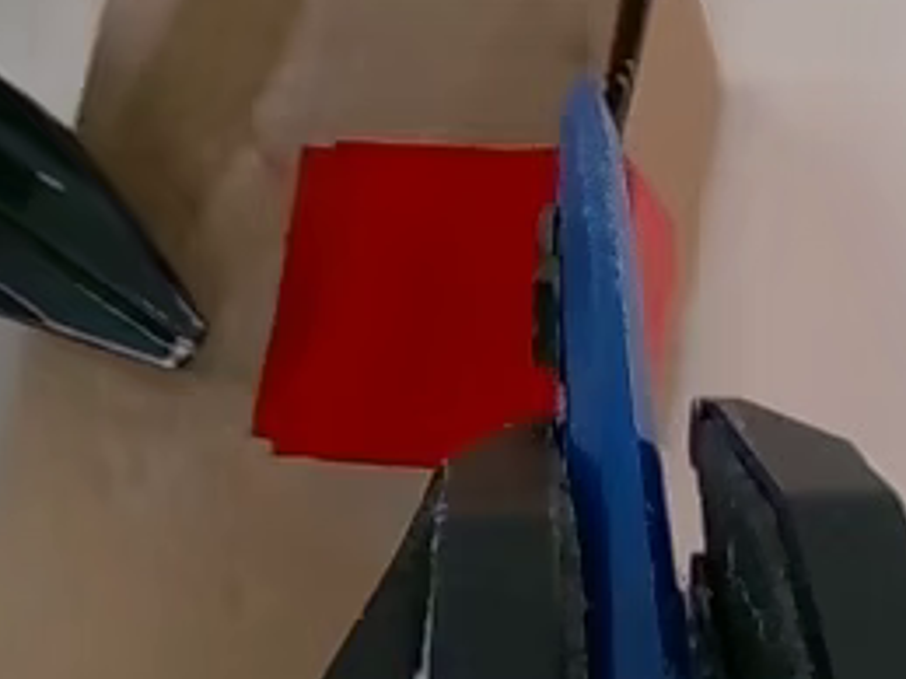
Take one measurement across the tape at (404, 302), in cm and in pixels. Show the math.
Real span ~ 4.6 cm
Endpoints: (404, 145), (404, 463)
Span in pixels = 463 - 145 = 318 px
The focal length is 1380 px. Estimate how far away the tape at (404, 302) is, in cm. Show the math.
Depth = focal length * real span / span in pixels = 1380 * 4.6 / 318 = 20.0 cm
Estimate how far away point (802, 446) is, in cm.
8.5
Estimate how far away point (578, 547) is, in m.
0.081
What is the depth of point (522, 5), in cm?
20.3
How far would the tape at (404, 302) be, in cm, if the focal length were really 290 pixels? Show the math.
Depth = focal length * real span / span in pixels = 290 * 4.6 / 318 = 4.2 cm
